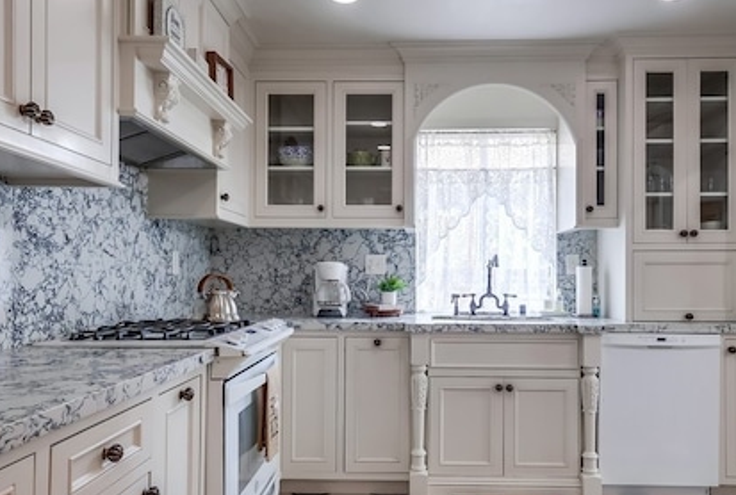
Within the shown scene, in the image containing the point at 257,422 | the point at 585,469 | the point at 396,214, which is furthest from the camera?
the point at 396,214

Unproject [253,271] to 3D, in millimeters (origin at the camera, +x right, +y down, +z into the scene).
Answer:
(-674, 157, 3152)

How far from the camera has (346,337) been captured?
2.57 m

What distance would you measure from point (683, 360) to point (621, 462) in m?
0.58

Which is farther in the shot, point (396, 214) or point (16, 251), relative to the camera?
point (396, 214)

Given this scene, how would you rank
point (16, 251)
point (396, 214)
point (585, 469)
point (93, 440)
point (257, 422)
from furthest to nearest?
1. point (396, 214)
2. point (585, 469)
3. point (257, 422)
4. point (16, 251)
5. point (93, 440)

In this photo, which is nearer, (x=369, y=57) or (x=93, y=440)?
(x=93, y=440)

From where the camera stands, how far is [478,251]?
3219 millimetres

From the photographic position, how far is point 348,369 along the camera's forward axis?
8.39 ft

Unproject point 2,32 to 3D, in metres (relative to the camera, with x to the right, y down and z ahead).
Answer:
(-0.76, -0.44, 1.19)

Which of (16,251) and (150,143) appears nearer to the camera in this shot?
(16,251)

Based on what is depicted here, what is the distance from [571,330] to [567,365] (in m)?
0.18

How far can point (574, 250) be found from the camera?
3.09m

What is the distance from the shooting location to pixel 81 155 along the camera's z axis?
142 centimetres

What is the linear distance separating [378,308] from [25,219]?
1672 millimetres

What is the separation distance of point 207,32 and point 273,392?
58.9 inches

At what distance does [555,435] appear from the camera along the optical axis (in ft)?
7.82

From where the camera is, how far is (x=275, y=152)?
119 inches

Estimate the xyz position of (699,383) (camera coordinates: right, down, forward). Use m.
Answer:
(1.62, 0.66, 2.34)

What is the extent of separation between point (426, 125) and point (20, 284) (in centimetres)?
243

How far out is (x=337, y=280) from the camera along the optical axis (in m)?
2.88

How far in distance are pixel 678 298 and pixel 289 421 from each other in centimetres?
211

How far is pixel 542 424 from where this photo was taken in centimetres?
239
